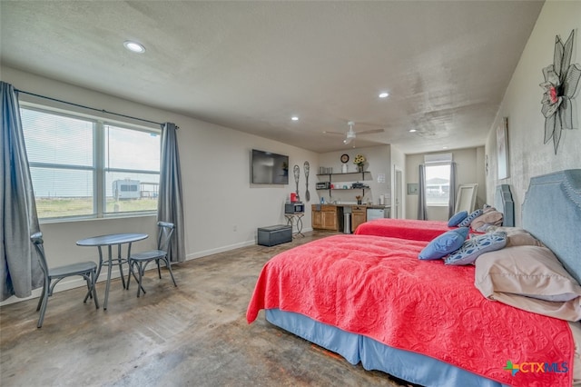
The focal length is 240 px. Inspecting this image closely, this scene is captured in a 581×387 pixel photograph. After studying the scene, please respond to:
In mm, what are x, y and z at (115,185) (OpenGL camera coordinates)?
(-2668, 118, -3588)

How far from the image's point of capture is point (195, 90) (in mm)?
3250

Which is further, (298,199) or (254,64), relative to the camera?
(298,199)

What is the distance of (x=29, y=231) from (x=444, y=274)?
415 centimetres

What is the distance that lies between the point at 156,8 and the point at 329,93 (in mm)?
2199

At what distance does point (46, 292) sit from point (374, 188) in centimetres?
704

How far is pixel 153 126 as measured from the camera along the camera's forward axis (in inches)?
155

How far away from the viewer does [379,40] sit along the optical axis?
2.16 metres

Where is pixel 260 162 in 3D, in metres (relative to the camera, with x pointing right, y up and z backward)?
(-0.76, 0.78, -5.84)

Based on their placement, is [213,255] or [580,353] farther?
[213,255]

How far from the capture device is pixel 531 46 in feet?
6.92

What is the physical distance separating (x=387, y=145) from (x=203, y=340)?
661cm

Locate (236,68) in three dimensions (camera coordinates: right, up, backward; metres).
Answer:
(-0.61, 1.42, -2.67)

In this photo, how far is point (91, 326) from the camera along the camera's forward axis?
7.25ft

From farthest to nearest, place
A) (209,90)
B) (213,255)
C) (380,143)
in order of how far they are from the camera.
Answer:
(380,143) → (213,255) → (209,90)

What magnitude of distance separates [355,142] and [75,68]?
5771 mm

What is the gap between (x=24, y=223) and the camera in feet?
8.61

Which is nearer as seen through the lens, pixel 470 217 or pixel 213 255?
pixel 470 217

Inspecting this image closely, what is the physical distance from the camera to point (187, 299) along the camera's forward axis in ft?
9.12

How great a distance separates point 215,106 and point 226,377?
3.60m

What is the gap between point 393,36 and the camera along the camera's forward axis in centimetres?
212

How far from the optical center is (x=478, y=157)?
24.3 ft

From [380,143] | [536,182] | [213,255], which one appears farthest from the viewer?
[380,143]
